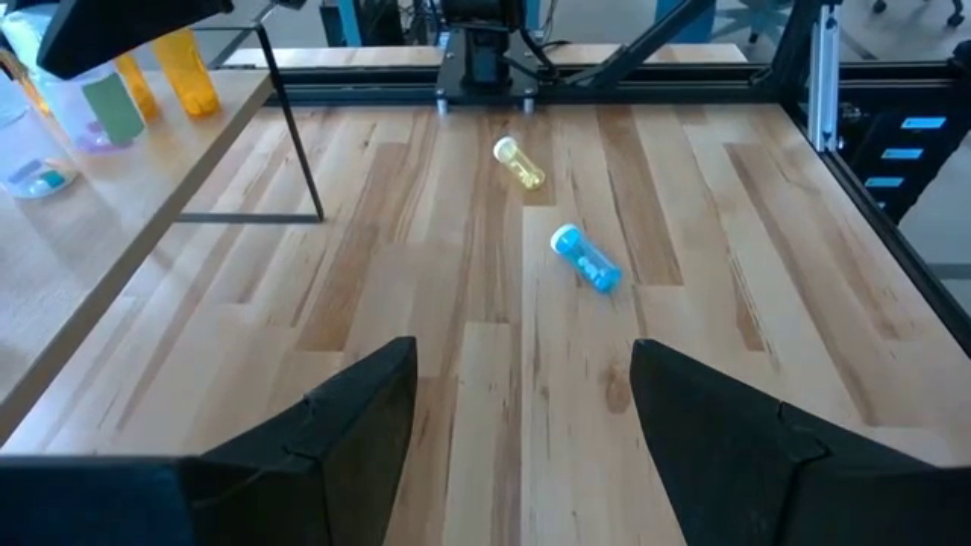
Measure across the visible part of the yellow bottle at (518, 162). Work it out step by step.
True size ≈ 6.7 cm
Edge pixels: (497, 141), (541, 185)
Size in the image = sqrt((541 - 497)^2 + (185 - 141)^2) = 62 px
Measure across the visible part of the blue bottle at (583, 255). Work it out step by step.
True size ≈ 7.0 cm
Edge pixels: (557, 229), (616, 288)
Size in the image = sqrt((616 - 557)^2 + (288 - 229)^2) = 83 px
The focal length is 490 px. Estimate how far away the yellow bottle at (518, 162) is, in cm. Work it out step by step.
Depth = focal length * true size / size in the image = 490 * 6.7 / 62 = 53.0 cm
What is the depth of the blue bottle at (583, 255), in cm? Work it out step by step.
Depth = focal length * true size / size in the image = 490 * 7.0 / 83 = 41.3 cm
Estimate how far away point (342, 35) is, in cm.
182.0
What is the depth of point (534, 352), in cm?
36.4
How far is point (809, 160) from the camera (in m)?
0.522
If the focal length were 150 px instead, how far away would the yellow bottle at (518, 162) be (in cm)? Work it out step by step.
Depth = focal length * true size / size in the image = 150 * 6.7 / 62 = 16.2 cm
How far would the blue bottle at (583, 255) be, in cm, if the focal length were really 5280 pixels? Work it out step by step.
Depth = focal length * true size / size in the image = 5280 * 7.0 / 83 = 445.3 cm
